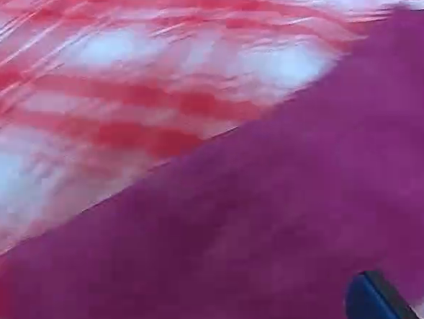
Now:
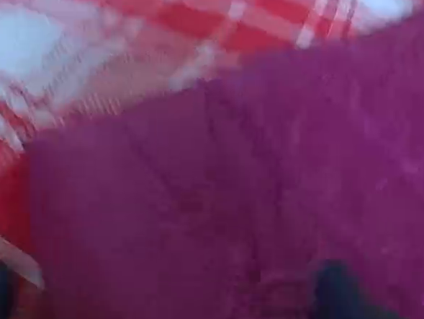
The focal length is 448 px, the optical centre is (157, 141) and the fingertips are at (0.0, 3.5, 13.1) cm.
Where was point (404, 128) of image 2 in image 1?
[300, 191]
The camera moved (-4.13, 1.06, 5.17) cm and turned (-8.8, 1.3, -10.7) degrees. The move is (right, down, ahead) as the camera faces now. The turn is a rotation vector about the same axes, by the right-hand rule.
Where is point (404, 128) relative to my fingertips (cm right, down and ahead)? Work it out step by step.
In image 1: (300, 191)
Lens distortion: too large to triangulate
Depth ≈ 17.5 cm
Right of the camera ≈ 10.8 cm
Down from the camera ≈ -0.6 cm
Offset = (right, down, depth) - fingertips = (10.8, -0.6, 17.5) - (0.0, 3.5, 13.1) = (10.8, -4.1, 4.4) cm
Is that point where the fingertips would close? no
